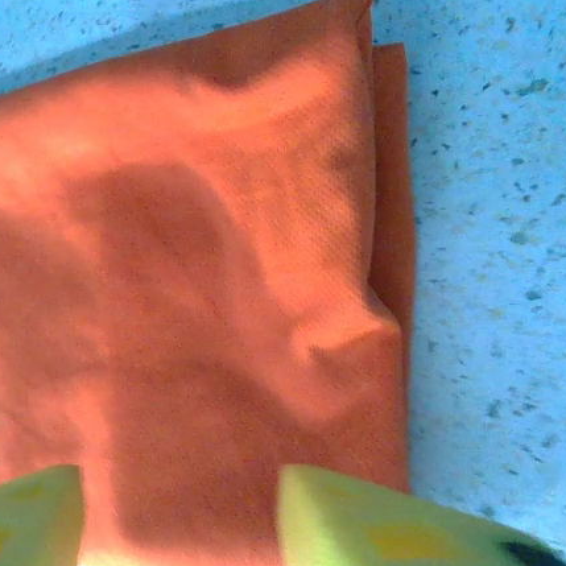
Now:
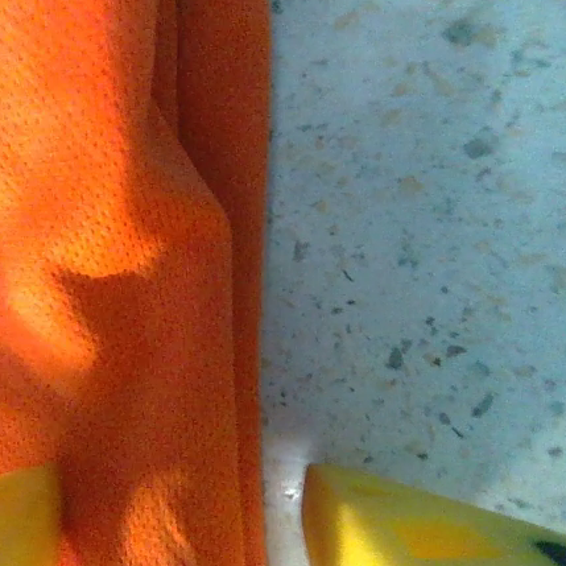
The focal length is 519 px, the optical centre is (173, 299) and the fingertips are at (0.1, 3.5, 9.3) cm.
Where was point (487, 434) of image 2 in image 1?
[554, 458]
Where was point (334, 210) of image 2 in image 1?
[451, 325]
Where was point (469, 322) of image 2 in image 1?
[535, 390]
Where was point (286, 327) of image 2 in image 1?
[425, 390]
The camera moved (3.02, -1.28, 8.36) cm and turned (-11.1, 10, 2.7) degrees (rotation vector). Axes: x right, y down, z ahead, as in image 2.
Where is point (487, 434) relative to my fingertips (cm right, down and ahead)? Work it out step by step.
Match in image 1: (554, 458)
Lens distortion: small
With the camera's turn undone = (554, 458) rotated by (11.1, -10, -2.7) degrees = (423, 329)
Parallax in y = 329 - 434 = -105 px
Pixels from centre = 329 - 299 = 30 px
Depth = (focal length × move down - pixels from centre × move ahead) / parallax = (519 × (-1.28) - 30 × 8.36) / (-105) = (-664.32 - 250.8) / (-105) = -915.12 / (-105) = 8.7 cm
Right of the camera = (x - centre x) × depth / focal length = (487 - 173) × 8.7 / 519 = 5.3 cm
Down from the camera = (y - centre y) × depth / focal length = (434 - 299) × 8.7 / 519 = 2.3 cm
Offset = (right, down, depth) - fingertips = (5.3, 2.3, 8.7) - (0.1, 3.5, 9.3) = (5.2, -1.2, -0.6) cm
Is that point where the fingertips would close? no
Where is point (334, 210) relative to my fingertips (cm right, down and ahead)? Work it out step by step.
Match in image 1: (451, 325)
Lens distortion: small, but there's too little parallax to triangulate reliably
Depth by eye ≈ 8.8 cm
Right of the camera = (x - centre x) × depth / focal length = (334 - 173) × 8.8 / 519 = 2.7 cm
Down from the camera = (y - centre y) × depth / focal length = (210 - 299) × 8.8 / 519 = -1.5 cm
Offset = (right, down, depth) - fingertips = (2.7, -1.5, 8.8) - (0.1, 3.5, 9.3) = (2.6, -5.0, -0.5) cm
Is that point where the fingertips would close? no
